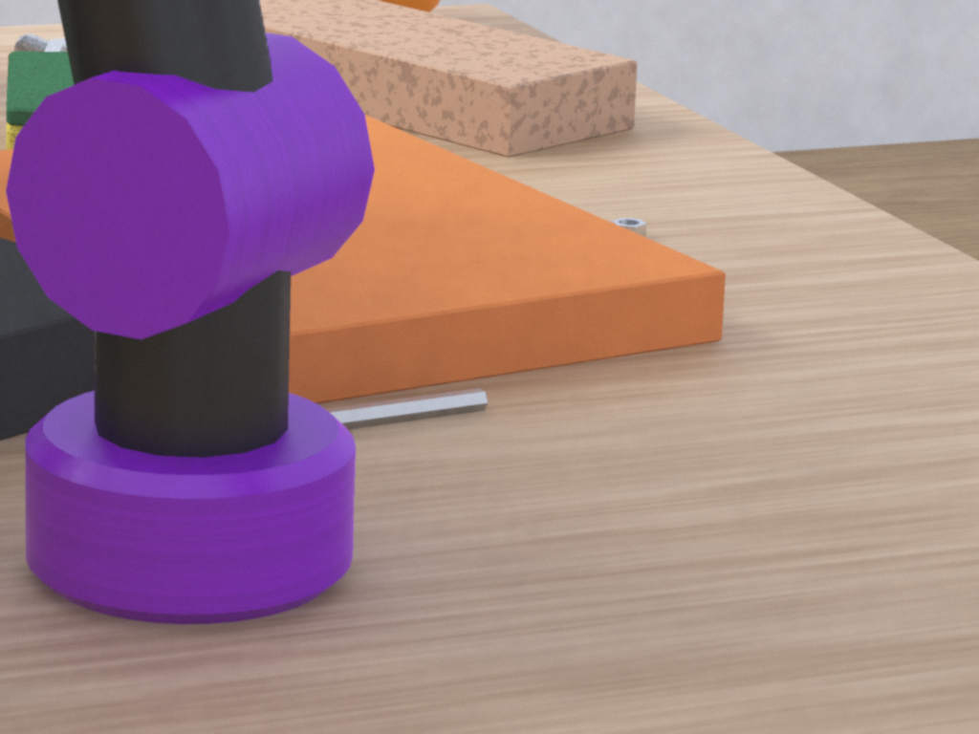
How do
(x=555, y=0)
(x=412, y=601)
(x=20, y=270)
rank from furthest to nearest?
1. (x=555, y=0)
2. (x=20, y=270)
3. (x=412, y=601)

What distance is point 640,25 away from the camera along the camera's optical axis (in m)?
4.624

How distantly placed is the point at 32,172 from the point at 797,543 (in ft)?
0.681

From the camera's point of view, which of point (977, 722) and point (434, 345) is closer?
point (977, 722)

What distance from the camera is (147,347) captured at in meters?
0.738

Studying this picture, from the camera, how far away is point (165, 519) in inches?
28.82

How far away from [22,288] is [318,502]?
0.172 metres

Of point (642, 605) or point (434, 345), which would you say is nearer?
point (642, 605)

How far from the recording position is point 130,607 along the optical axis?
29.12 inches

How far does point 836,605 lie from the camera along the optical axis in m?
0.769

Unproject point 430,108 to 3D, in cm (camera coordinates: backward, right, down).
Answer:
(-117.4, -2.1, -9.0)

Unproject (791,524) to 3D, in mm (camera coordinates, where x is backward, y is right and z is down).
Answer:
(-819, 73, 38)

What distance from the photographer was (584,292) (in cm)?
92.9

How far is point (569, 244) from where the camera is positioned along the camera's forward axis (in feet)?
3.196

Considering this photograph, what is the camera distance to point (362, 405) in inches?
34.49

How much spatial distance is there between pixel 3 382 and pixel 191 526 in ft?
0.443
